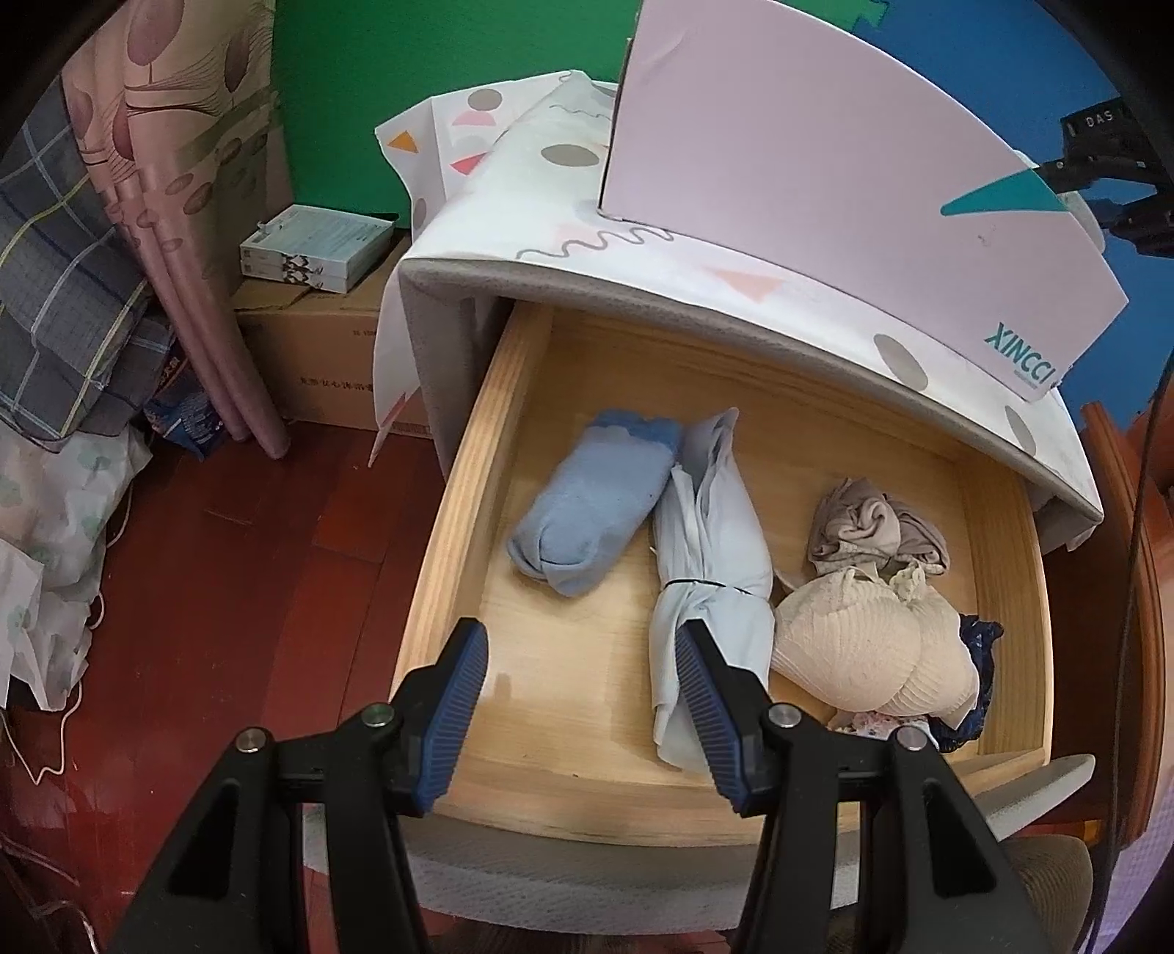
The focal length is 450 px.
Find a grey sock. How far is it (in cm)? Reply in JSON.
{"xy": [577, 528], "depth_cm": 19.9}
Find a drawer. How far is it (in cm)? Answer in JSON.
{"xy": [560, 756], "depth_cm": 19.7}
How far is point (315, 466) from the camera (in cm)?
58.5
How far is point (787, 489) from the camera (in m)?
0.287
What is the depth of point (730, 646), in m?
0.178
